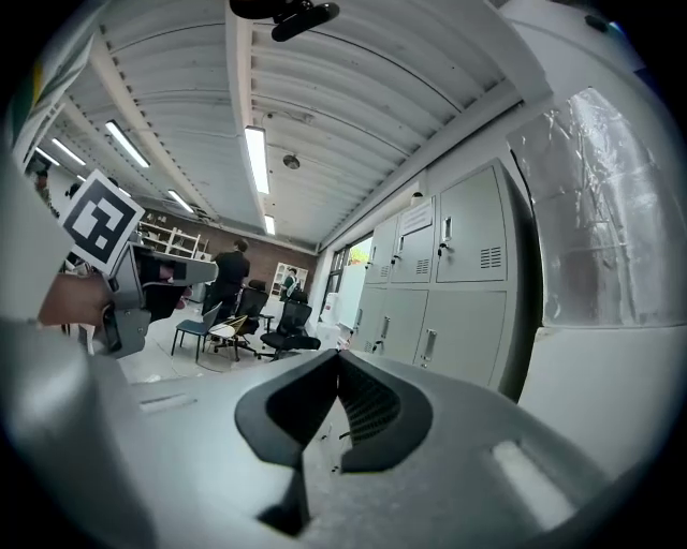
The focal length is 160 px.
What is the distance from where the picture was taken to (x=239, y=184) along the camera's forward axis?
2.590m

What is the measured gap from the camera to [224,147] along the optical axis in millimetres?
1684

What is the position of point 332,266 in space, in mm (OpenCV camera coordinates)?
(-237, -73, 4546)

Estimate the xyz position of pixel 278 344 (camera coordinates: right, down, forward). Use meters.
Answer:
(-0.805, 0.985, 1.917)

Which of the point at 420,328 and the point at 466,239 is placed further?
the point at 420,328

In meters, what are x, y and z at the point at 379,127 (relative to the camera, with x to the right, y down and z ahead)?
(0.382, -1.397, 1.268)

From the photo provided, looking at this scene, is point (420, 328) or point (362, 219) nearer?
point (420, 328)

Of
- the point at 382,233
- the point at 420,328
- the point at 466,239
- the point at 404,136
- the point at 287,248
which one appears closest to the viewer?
the point at 466,239

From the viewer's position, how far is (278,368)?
76 mm

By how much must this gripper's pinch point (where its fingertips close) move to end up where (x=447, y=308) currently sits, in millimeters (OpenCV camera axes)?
(372, 82, 383)

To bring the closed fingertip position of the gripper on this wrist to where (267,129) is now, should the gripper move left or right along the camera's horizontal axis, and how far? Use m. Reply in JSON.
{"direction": "left", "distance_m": 0.831}

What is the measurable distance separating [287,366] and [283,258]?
16.286 ft

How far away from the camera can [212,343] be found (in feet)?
6.651

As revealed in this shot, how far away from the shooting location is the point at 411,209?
0.822 metres

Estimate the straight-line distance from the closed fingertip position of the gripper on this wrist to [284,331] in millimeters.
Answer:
2727

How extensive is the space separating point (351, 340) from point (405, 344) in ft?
1.686

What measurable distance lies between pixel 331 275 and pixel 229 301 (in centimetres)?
269.2

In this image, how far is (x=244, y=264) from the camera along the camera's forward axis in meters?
2.394

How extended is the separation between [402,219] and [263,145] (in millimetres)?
1537

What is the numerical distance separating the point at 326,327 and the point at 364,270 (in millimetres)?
1306

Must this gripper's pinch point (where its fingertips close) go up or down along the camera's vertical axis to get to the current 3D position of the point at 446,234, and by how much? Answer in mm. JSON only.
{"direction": "up", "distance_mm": 191}

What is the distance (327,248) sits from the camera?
177.93 inches

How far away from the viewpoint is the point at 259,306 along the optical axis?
240.7 centimetres

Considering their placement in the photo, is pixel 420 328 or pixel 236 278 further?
pixel 236 278

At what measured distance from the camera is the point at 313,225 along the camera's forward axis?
156.95 inches

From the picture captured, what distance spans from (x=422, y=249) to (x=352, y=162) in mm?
1696

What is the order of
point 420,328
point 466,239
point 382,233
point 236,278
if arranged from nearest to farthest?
point 466,239
point 420,328
point 382,233
point 236,278
